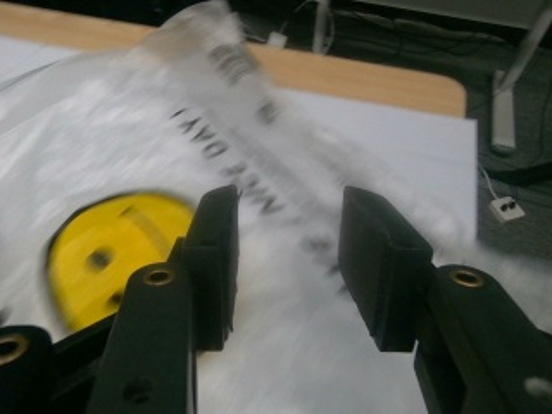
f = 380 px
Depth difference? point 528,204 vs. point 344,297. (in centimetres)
97.2

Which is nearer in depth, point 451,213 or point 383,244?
point 383,244

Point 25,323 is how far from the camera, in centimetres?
18.1

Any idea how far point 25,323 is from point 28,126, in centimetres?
16.1

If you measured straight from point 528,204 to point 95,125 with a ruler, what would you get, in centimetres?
126.9

